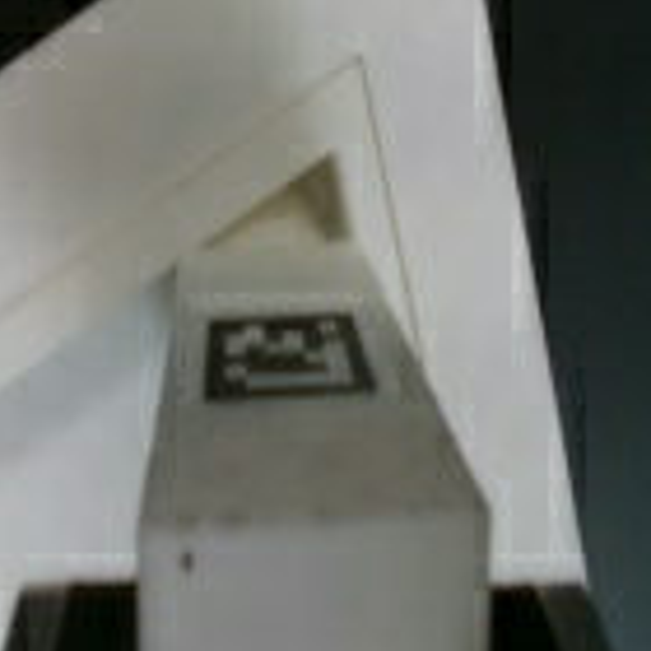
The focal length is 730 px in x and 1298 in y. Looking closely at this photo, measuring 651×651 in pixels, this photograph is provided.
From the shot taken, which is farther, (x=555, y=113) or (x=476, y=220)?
(x=555, y=113)

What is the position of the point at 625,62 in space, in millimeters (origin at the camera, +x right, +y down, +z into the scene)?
(61, -30, 156)

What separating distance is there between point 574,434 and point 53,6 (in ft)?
0.399

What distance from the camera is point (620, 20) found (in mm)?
154

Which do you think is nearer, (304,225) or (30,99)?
(30,99)

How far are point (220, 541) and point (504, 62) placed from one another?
0.358 ft

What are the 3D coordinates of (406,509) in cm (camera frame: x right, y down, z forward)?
(0.7, 0.9, 6.4)

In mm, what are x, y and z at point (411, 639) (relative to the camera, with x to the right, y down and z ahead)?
(7, 15, 65)

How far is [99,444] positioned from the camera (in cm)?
15.2

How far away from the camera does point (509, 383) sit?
0.132 m

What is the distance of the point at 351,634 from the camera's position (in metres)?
0.064

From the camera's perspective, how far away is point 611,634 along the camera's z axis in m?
0.179

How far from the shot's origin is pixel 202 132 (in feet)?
0.388

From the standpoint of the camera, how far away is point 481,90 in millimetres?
122

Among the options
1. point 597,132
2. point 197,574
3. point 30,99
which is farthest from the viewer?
point 597,132

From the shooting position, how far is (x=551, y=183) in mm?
158

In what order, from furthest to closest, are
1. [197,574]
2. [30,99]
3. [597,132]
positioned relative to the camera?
[597,132]
[30,99]
[197,574]

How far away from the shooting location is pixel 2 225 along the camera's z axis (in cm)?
11.6

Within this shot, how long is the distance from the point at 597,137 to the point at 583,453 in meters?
0.040

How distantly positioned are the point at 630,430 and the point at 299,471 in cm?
12.4

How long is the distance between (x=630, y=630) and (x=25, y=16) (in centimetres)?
15.3

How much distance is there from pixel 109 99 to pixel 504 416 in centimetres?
7.4
